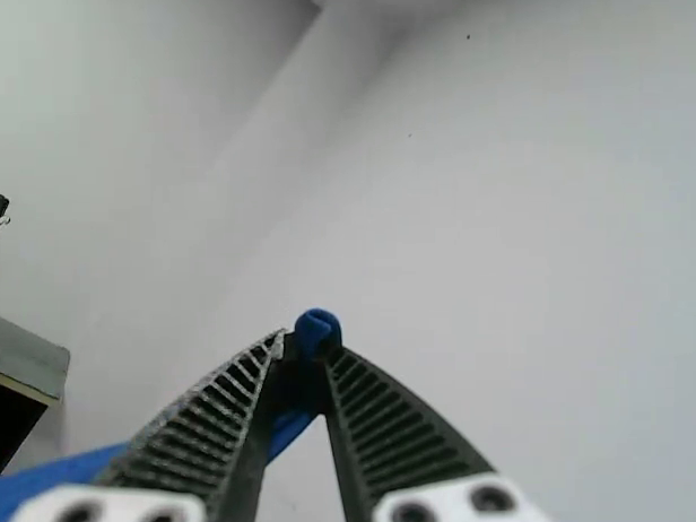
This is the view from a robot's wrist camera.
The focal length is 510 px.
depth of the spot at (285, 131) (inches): 47
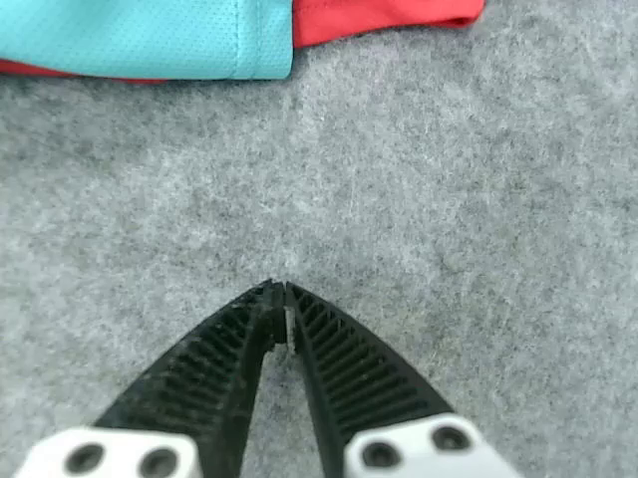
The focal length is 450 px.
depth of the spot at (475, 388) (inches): 6
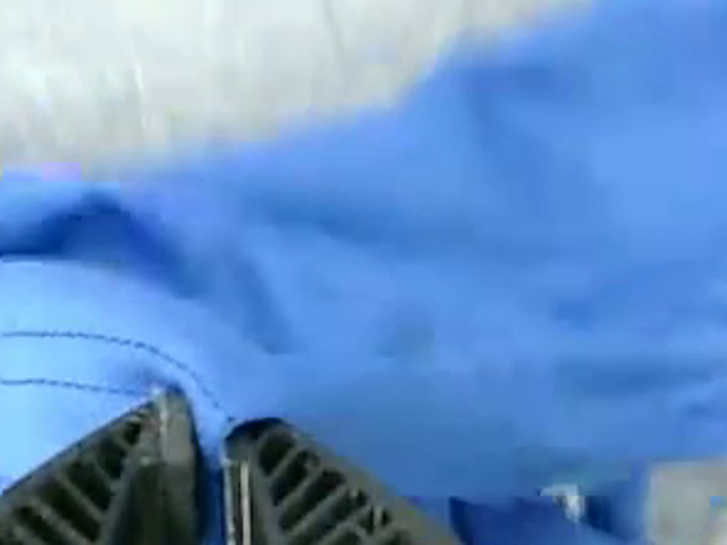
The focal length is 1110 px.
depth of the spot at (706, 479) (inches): 12
